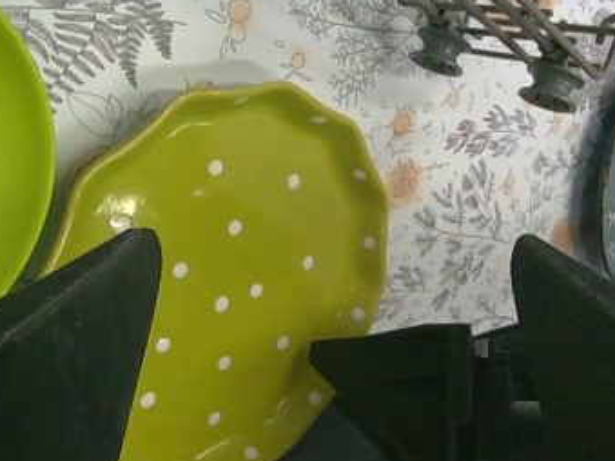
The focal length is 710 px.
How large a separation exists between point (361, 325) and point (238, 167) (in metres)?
0.124

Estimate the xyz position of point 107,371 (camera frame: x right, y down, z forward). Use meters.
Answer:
(-0.034, 0.023, 0.124)

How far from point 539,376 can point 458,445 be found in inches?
7.65

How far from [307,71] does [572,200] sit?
32.0 centimetres

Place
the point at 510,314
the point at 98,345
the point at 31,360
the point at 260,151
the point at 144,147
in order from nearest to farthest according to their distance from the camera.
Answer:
the point at 31,360 < the point at 98,345 < the point at 144,147 < the point at 260,151 < the point at 510,314

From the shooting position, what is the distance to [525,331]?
0.456 ft

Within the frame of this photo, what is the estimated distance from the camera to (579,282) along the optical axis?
0.366 feet

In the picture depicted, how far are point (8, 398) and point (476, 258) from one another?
43.8 cm

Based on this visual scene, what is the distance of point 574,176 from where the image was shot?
22.23 inches

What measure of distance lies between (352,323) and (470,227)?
0.133 m

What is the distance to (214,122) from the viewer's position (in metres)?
0.307

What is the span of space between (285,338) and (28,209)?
0.161 m

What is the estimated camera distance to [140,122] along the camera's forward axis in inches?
11.63

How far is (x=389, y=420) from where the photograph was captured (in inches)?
13.18

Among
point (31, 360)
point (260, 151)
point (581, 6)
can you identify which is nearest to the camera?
point (31, 360)

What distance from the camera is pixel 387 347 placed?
0.356m

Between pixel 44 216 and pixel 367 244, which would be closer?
pixel 44 216

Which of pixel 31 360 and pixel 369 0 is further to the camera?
pixel 369 0

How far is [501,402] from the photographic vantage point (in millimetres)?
321

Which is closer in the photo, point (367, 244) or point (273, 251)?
point (273, 251)

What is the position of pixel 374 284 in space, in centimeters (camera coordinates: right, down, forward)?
(3.7, 2.9, 39.5)

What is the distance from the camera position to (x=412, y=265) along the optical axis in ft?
1.474

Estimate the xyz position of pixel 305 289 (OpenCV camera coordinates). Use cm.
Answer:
(-0.1, 3.0, 37.5)
